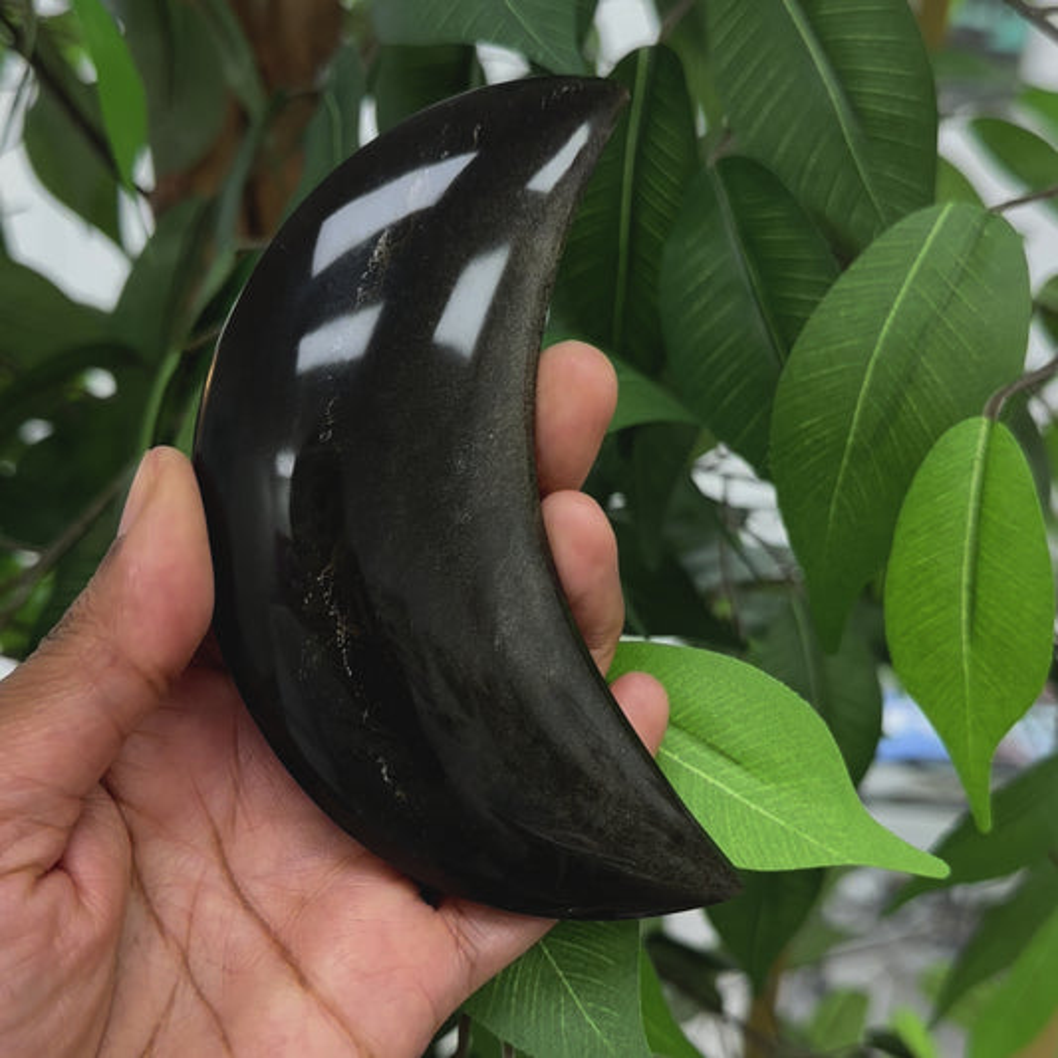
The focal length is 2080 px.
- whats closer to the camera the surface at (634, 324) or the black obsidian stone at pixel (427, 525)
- The black obsidian stone at pixel (427, 525).
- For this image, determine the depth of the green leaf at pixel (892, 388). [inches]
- 14.3 in.
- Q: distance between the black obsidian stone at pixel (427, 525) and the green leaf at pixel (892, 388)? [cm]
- 8.6 cm.
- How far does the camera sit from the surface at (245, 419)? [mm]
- 347 mm.
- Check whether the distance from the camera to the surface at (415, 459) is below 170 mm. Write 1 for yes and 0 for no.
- 0
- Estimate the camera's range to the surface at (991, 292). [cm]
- 36.3 cm.
